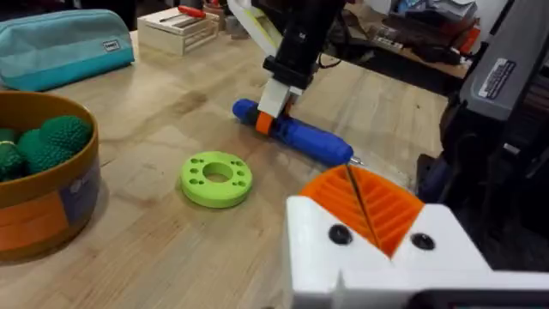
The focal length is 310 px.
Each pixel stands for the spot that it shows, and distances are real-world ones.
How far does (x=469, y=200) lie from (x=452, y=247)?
37.8 cm

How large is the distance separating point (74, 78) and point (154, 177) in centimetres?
27.9

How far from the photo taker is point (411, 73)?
1435 mm

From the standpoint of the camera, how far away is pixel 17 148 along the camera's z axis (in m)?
0.29

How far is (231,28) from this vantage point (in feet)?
2.94

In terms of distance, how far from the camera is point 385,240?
0.12 m

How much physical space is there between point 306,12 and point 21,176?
13.57 inches

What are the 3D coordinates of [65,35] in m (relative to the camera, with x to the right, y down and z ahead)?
(-0.336, -0.198, 0.508)

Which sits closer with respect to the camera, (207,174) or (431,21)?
(207,174)

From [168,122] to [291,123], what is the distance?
0.627 feet

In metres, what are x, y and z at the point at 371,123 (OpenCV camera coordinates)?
(0.201, -0.070, 0.630)

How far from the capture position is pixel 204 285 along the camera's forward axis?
293 mm

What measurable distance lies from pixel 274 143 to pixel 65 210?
30.2cm

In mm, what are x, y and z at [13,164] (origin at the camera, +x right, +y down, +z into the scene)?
(-223, 6, 269)

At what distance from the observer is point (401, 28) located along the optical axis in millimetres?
1610

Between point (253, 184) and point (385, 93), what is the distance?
0.52 metres

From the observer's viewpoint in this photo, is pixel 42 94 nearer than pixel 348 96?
Yes

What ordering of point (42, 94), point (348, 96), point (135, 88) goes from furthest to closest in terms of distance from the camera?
point (348, 96)
point (135, 88)
point (42, 94)

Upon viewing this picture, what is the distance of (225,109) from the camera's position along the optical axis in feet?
1.81

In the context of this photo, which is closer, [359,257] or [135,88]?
[359,257]

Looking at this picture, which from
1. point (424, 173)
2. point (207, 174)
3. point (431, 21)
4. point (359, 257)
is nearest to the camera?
point (359, 257)

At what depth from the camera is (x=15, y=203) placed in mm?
234

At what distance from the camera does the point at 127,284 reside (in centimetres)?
27.9
